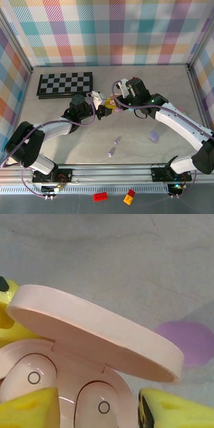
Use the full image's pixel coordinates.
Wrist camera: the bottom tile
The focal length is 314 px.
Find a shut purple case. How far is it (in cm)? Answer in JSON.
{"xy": [192, 340], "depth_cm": 28.9}
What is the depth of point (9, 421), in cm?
7.0
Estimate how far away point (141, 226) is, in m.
0.368
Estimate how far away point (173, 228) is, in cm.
36.2
